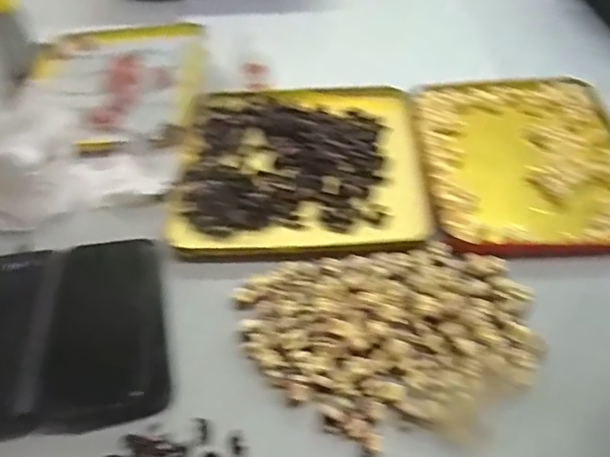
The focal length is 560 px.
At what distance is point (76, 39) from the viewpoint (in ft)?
2.56

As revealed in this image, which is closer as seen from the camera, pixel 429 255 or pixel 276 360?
pixel 276 360

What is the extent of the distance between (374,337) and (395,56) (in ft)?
1.77

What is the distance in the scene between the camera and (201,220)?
0.53 meters

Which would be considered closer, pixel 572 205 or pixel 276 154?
pixel 572 205

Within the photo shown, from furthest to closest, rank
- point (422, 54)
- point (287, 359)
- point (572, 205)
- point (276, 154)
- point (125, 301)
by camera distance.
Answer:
point (422, 54) → point (276, 154) → point (572, 205) → point (125, 301) → point (287, 359)

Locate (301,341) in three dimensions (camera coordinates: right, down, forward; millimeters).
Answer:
(-3, 85, 415)

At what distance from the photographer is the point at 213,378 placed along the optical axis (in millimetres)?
415

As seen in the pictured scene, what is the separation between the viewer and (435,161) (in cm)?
55.2

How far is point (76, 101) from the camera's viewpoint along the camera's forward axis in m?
0.65

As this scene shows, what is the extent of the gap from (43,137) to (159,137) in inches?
4.45

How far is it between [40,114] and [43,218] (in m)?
0.12

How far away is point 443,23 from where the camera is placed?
2.826 ft

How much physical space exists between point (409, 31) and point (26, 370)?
699 millimetres

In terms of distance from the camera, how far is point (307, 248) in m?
0.50

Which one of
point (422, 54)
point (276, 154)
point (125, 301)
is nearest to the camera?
point (125, 301)

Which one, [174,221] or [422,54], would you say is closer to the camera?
[174,221]

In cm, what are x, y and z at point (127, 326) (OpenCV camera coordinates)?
(-14.0, 7.8, 44.1)

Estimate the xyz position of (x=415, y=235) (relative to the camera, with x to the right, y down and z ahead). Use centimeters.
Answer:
(9.8, 0.6, 49.4)

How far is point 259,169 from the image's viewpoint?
57.1cm

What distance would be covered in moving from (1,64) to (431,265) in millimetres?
613

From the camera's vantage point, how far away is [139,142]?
0.60 meters

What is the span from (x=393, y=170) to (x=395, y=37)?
367 millimetres
